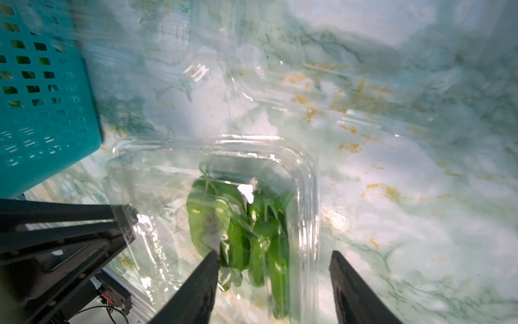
What's the remaining forward stroke to the teal basket at pixel 62,117?
a) 6.1 cm
b) 18.7 cm
c) 10.7 cm
d) 3.5 cm
c)
If I wanted my jaws lined up with the teal basket at pixel 62,117, how far would I slide sideways?
a) 19.9 cm right
b) 19.9 cm left
b)
